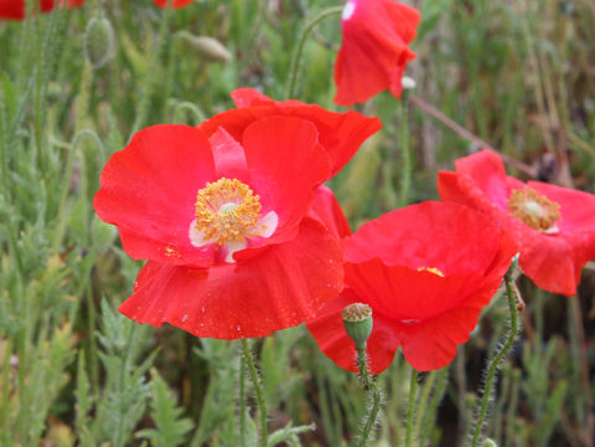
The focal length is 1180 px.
<question>I'm about to grab the flower center at column 227, row 211. How wide is it? [mm] No need to be exact. Format: JSON</question>
<answer>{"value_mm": 19}</answer>
<question>How far should the jaws open to grab the red poppy flower at column 226, row 226? [mm] No need to be exact. Format: JSON</question>
<answer>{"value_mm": 68}</answer>
<question>The red petal at column 244, row 291: how long? [mm] No need to be exact. Format: JSON</question>
<answer>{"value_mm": 57}</answer>
